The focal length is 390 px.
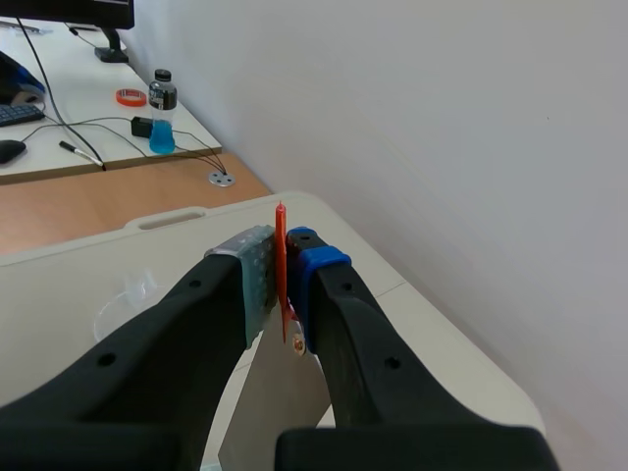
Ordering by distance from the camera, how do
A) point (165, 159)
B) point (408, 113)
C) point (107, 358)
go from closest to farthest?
point (107, 358) → point (408, 113) → point (165, 159)

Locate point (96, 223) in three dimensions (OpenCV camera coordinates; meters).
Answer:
(-0.488, -0.022, 0.833)

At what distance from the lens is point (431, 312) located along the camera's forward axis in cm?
58.6

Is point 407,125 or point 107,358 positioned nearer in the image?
point 107,358

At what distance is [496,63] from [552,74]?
81 mm

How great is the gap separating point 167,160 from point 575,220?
0.975m

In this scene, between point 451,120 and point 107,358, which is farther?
point 451,120

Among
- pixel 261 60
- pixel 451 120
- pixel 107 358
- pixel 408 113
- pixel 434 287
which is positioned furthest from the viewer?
pixel 261 60

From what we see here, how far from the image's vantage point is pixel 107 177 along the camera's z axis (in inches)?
37.57

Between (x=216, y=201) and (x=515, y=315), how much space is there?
72.8 centimetres

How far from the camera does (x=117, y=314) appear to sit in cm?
37.0

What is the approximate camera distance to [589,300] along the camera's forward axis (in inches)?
21.76

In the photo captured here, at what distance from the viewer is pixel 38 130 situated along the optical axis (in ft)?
3.288

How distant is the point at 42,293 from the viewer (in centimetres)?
44.3

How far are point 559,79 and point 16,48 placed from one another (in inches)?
64.52

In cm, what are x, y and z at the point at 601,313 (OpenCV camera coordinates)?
(40.6, 11.6, 54.5)

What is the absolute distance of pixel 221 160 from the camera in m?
1.143

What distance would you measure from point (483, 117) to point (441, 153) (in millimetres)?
94

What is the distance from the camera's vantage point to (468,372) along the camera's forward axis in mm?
518

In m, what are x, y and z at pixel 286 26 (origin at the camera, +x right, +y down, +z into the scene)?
(-0.076, -0.467, 0.863)

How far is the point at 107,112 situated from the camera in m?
1.156

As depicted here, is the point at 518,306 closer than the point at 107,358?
No

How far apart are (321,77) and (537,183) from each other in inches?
19.26
